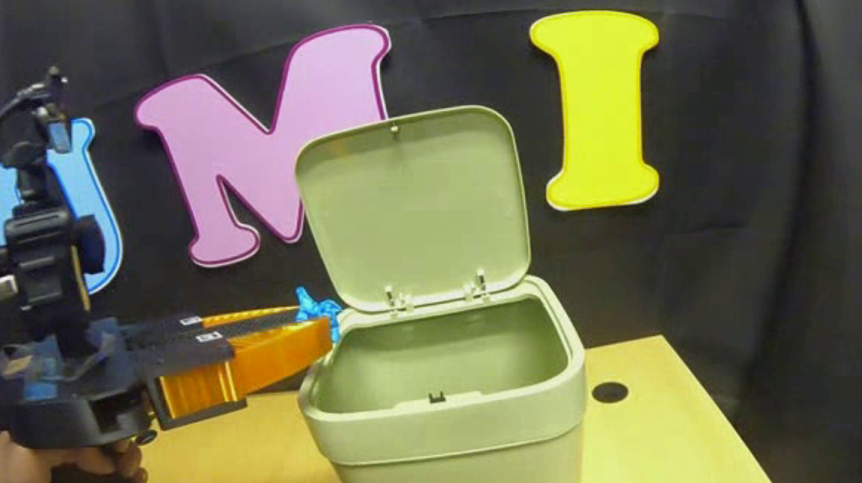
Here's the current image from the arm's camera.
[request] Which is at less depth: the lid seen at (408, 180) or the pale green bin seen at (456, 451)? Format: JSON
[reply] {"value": "pale green bin"}
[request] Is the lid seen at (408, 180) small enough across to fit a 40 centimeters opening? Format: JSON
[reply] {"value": true}
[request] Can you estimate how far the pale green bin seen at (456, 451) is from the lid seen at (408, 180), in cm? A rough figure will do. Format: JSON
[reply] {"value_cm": 24}
